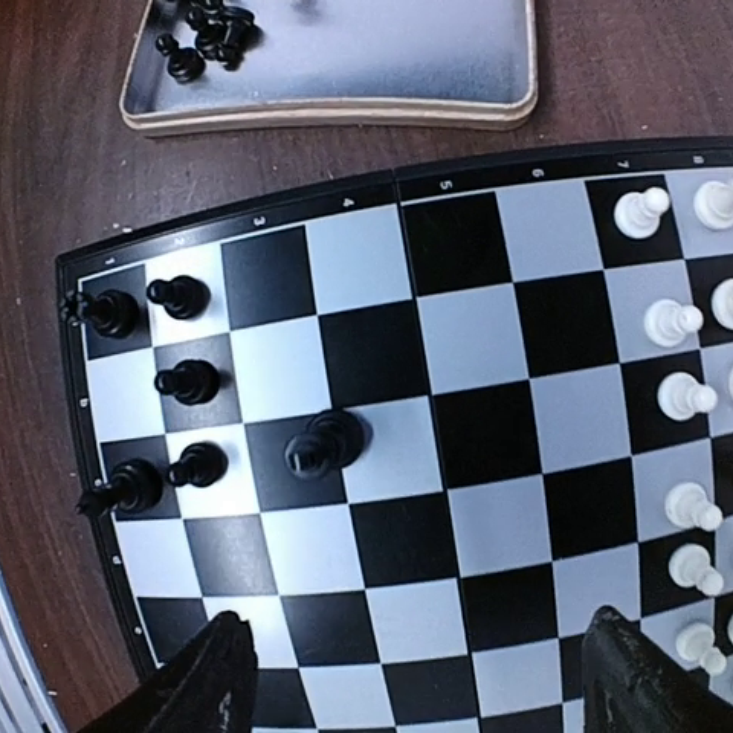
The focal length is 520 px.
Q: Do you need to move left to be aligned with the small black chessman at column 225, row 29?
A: yes
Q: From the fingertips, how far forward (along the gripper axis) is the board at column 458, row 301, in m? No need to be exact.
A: 0.10 m in the pointing direction.
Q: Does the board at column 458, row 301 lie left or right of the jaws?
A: Right, judging by the image.
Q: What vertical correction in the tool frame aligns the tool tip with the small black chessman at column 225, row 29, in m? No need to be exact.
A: Move 0.14 m up.
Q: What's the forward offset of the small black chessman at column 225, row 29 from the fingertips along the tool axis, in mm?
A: Close to 155 mm.
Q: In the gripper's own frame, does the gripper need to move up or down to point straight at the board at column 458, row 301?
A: It's up in the gripper's frame.
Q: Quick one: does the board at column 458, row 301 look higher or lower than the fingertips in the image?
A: In the image, the board at column 458, row 301 appears higher than the fingertips.
